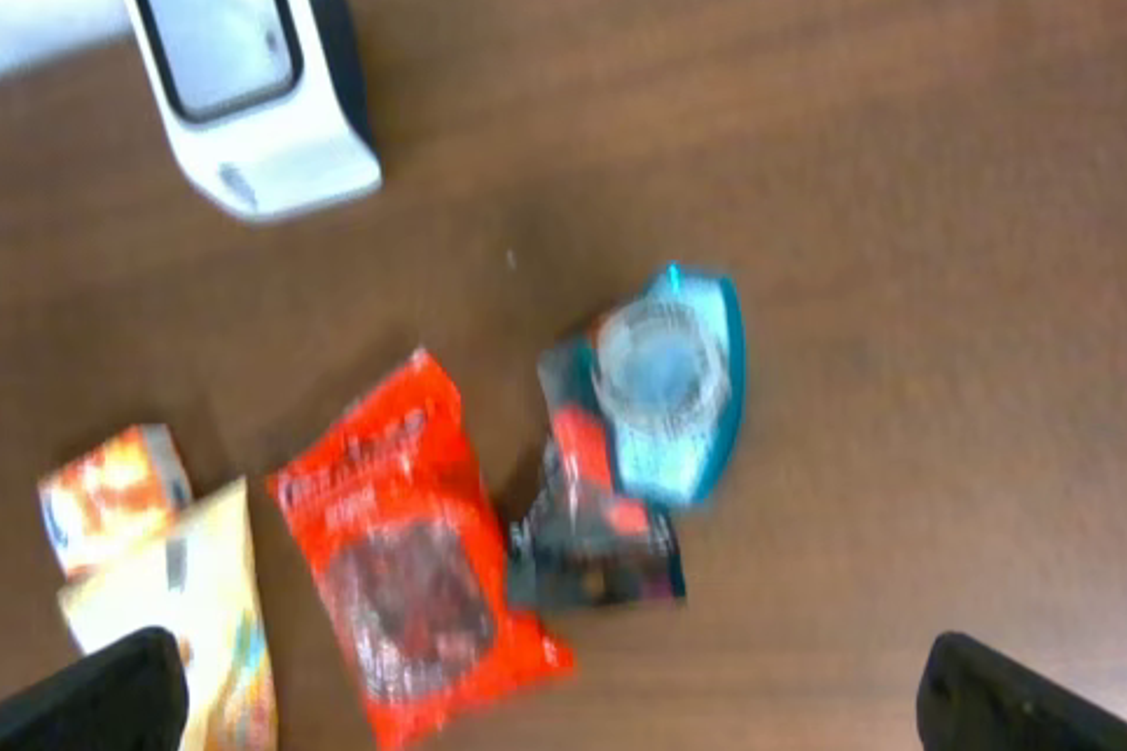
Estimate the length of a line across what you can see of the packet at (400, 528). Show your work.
True size ≈ 14.3 cm
Endpoints: (350, 411), (476, 705)
Size in the image = √((476 − 350)² + (705 − 411)²) = 320 px
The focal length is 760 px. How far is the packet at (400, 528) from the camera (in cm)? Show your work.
Distance = focal length × true size ÷ size in the image = 760 × 14.3 ÷ 320 = 34.0 cm
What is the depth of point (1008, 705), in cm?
7.7
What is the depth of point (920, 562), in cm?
31.8
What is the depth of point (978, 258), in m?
0.325
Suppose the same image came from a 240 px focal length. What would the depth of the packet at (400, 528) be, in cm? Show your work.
Distance = focal length × true size ÷ size in the image = 240 × 14.3 ÷ 320 = 10.7 cm
